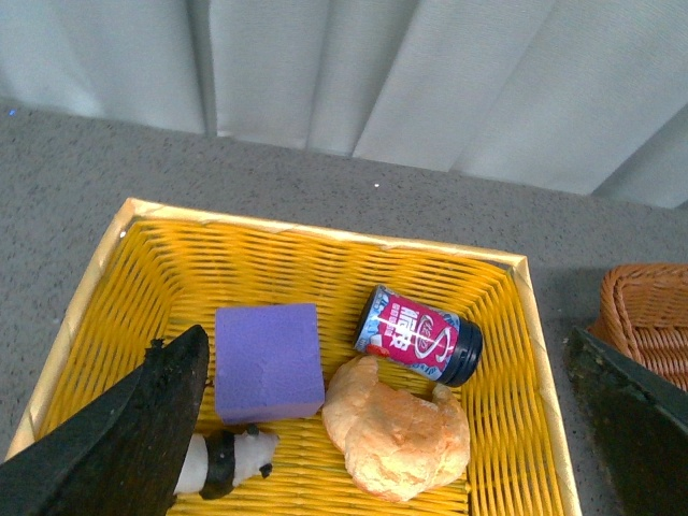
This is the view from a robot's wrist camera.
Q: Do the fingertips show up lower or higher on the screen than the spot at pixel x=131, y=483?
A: higher
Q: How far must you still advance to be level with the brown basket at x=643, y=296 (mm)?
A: 211 mm
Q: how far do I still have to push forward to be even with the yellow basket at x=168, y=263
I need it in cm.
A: 17.6 cm
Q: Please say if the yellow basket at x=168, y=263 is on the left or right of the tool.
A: left
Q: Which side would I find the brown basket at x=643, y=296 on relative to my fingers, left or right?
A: right
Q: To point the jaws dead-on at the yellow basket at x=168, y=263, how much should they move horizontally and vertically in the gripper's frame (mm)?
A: left 130 mm, then down 79 mm
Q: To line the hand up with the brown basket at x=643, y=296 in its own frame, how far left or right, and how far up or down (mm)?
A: right 237 mm, then down 131 mm
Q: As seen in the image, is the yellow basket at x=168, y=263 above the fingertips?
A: yes
